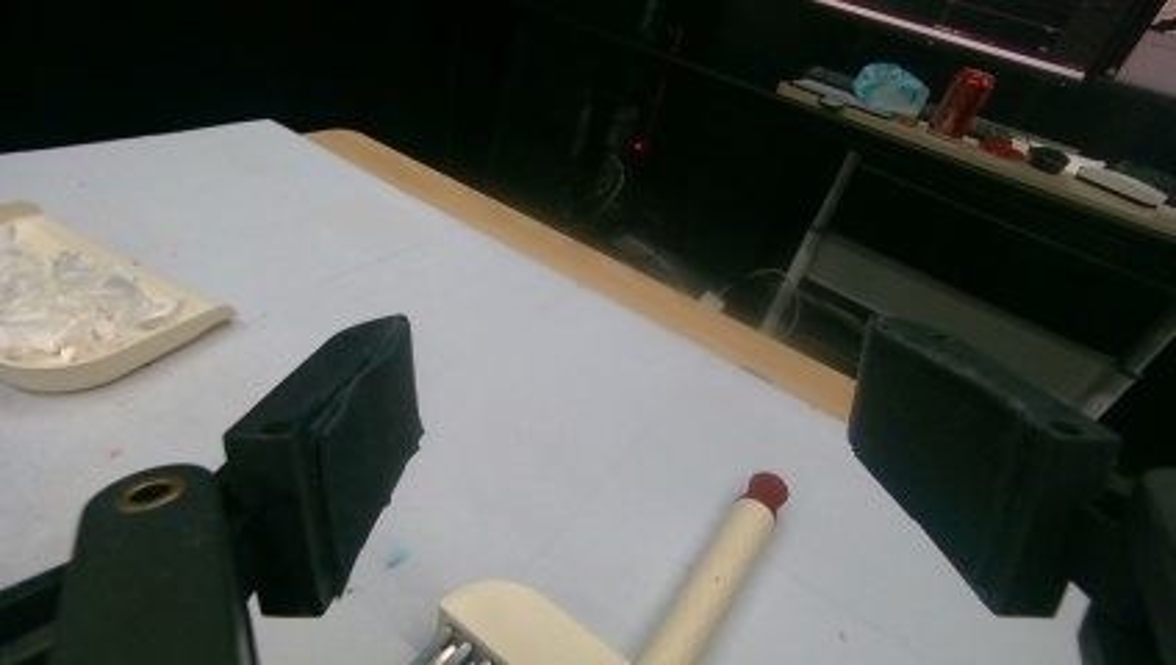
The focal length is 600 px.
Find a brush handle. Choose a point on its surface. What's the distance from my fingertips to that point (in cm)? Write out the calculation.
Where the fingertips would meet: pixel (634, 378), depth ≈ 11.2 cm
Brush handle: pixel (708, 591), depth ≈ 25.8 cm
Forward = object depth − fingertip depth = 25.8 − 11.2 = 14.6 cm
Right of the fingertips ≈ 4.4 cm
Down from the fingertips ≈ 10.3 cm
Total distance = √(forward² + right² + down²) = √(14.6² + 4.4² + 10.3²) = 18.4 cm
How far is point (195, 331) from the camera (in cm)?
33.3
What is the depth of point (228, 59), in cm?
106.3
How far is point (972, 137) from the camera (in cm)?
115.1
